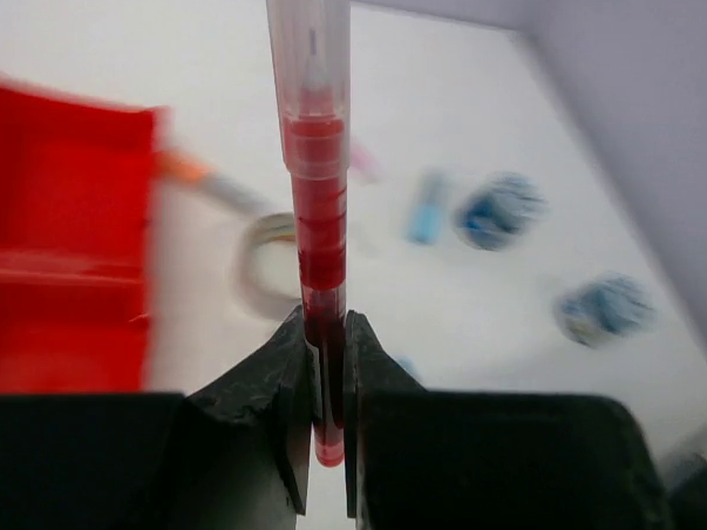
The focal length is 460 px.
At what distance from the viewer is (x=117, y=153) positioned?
395 mm

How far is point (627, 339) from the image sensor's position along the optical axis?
22.43 inches

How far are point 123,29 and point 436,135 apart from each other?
0.374m

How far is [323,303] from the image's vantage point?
96 mm

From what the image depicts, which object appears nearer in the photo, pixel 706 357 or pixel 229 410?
pixel 229 410

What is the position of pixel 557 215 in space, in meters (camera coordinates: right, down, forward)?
(0.276, -0.068, 0.625)

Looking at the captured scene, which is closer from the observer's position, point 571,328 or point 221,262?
point 221,262

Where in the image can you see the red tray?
[45, 289]

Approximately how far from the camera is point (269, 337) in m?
0.386

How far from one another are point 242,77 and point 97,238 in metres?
0.248

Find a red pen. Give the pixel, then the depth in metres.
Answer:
[314, 206], 0.081 metres

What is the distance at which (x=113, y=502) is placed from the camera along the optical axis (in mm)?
32

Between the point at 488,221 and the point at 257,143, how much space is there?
26.3 cm

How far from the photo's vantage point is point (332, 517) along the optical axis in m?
0.342

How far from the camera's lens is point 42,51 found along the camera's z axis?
41.8 centimetres

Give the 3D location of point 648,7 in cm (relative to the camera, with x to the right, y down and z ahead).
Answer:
(44.4, -38.7, 69.3)

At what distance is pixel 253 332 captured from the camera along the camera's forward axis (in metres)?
0.382

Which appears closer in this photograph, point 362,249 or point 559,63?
point 362,249

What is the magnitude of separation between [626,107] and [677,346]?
38.3 centimetres
